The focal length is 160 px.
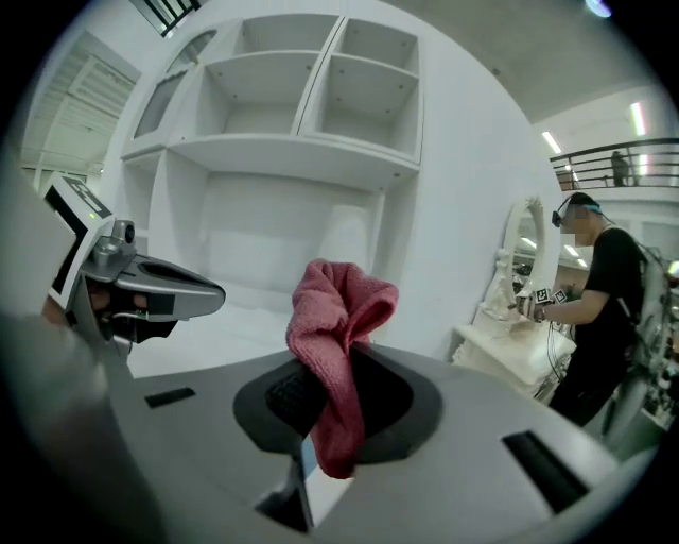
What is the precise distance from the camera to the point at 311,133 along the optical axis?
0.27m

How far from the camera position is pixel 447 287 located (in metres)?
0.61

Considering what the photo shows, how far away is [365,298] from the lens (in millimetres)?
102

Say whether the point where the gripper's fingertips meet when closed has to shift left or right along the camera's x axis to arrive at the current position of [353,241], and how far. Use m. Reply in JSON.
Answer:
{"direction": "right", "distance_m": 0.032}

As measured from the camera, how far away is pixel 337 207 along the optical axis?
38.5cm

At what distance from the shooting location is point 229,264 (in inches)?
21.26

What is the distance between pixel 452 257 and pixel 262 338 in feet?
2.45

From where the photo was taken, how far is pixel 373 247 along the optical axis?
0.57m

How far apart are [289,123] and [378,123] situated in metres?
0.33

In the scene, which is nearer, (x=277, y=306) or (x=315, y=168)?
(x=315, y=168)

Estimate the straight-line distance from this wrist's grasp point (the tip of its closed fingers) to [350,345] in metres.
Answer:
0.02

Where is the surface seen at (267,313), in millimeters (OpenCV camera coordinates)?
(-269, 165, 526)

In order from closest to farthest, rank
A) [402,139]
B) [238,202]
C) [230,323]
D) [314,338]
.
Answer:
[314,338] < [402,139] < [230,323] < [238,202]

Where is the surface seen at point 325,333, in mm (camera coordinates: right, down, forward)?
(-11, 38, 89)

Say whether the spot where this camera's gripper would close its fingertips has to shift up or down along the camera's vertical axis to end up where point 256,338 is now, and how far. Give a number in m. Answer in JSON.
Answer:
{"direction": "down", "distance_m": 0.143}

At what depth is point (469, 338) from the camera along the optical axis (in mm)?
587

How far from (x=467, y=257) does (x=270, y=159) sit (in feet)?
2.68

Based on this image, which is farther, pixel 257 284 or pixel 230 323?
pixel 257 284

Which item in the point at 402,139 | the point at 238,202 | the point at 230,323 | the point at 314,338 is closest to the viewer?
the point at 314,338

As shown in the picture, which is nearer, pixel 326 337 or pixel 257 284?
pixel 326 337

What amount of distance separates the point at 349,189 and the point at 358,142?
0.26 metres

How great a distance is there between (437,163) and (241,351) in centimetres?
89.4

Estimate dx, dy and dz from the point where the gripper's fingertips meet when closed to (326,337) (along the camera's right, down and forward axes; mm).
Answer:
(-3, -13, -20)

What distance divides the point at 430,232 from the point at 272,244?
1.941 feet

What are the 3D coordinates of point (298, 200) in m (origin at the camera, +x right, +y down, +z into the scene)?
(-0.156, -0.237, 0.524)

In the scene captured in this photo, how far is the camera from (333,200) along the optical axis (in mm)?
537

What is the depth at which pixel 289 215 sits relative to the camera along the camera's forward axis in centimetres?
53.2
